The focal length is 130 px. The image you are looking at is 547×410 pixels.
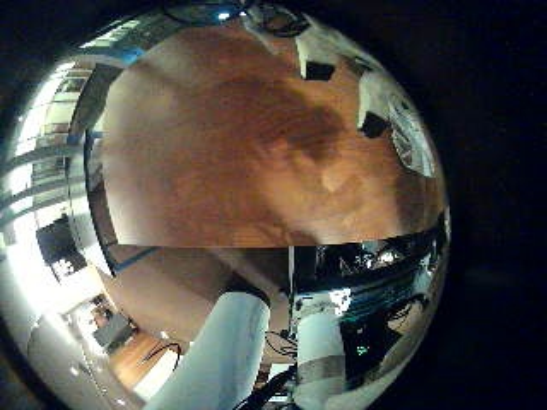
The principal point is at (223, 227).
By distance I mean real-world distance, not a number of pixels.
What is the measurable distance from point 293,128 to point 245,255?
0.953 m

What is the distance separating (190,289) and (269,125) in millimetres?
1603

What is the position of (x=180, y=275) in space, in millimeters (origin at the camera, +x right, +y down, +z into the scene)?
(-486, 561, 1378)

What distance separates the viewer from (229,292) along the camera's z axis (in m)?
1.055

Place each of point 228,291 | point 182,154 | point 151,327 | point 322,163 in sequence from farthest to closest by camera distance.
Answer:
1. point 151,327
2. point 228,291
3. point 182,154
4. point 322,163

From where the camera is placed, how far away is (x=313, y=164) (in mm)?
119

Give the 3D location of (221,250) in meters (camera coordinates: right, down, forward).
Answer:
(-0.011, 0.194, 1.064)

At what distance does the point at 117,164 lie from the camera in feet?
0.780

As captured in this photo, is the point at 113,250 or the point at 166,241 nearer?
the point at 166,241

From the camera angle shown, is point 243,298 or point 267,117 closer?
point 267,117

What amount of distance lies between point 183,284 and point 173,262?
12.37 inches

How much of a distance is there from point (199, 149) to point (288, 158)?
118 millimetres

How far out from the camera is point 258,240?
0.558 ft

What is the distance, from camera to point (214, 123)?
14.3 centimetres

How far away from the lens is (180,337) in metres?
2.223

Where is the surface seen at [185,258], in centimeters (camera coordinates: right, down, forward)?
(-37.8, 32.2, 125.4)

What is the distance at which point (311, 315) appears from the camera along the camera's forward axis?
7.84 inches

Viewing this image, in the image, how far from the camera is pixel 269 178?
0.143m

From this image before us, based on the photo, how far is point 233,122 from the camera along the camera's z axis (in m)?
0.135

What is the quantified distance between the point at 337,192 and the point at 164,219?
0.870ft

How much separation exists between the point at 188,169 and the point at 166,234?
0.127 m

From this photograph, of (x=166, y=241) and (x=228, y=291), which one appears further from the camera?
(x=228, y=291)

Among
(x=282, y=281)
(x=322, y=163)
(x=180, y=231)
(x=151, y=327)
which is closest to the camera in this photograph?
(x=322, y=163)
